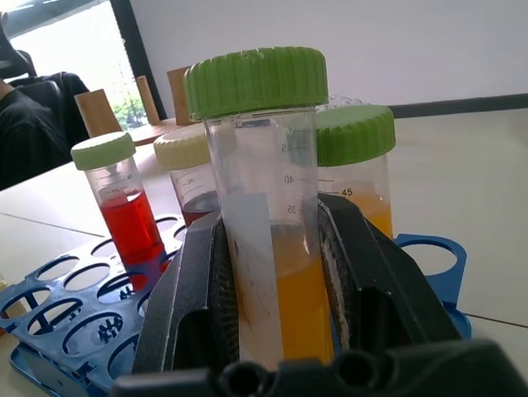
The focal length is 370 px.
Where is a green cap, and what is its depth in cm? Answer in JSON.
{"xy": [266, 77], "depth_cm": 7.3}
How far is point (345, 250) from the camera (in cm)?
7.2
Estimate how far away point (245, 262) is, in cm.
8.7
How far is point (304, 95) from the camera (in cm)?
7.7
